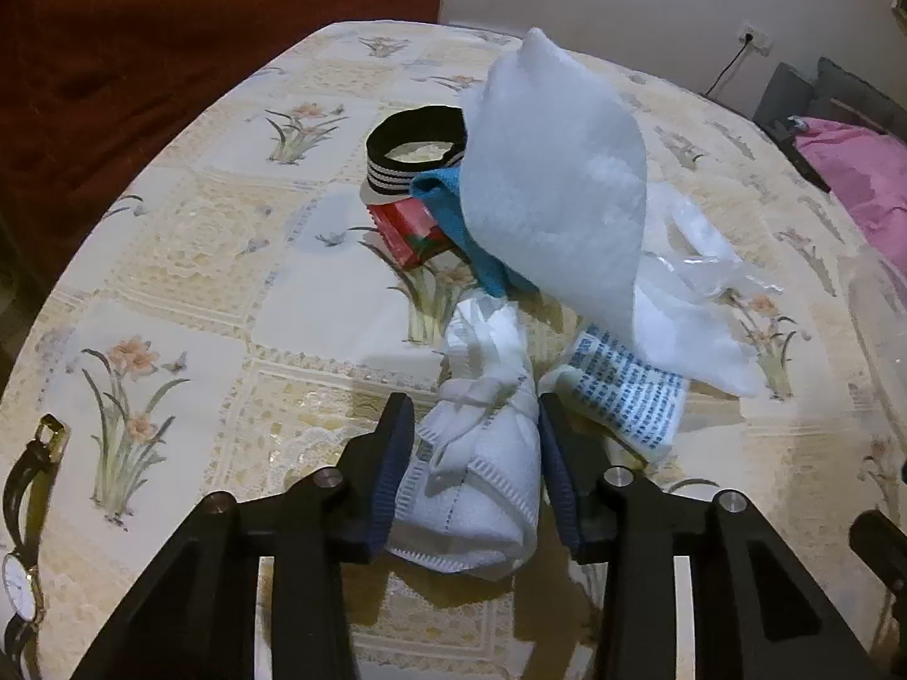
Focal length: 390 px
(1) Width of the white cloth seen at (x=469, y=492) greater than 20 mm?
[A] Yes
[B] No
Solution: A
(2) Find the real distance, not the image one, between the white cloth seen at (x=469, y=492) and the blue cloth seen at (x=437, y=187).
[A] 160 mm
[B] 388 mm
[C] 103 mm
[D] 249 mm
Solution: C
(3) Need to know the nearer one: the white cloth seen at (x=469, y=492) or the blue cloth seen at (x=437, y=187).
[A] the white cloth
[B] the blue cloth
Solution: A
